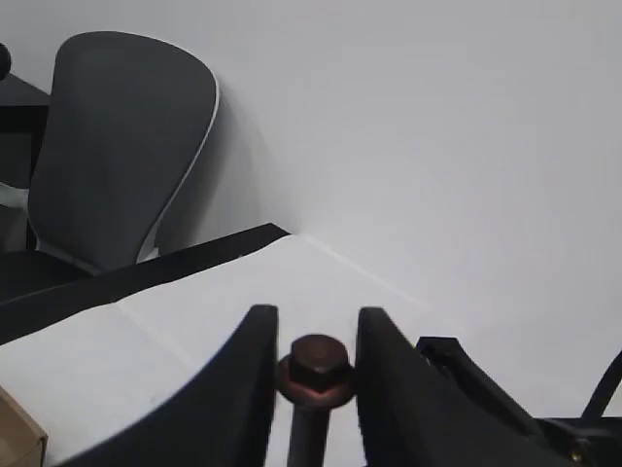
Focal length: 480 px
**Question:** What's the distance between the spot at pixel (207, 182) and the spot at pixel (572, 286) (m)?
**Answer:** 0.705 m

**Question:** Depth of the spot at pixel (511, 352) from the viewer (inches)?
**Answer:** 28.4 in

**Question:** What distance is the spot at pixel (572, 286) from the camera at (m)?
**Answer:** 0.655 m

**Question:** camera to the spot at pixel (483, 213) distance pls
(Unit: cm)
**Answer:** 70.6 cm

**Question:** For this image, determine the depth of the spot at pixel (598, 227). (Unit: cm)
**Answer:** 62.2 cm

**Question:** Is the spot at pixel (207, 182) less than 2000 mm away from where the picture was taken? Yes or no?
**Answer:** yes

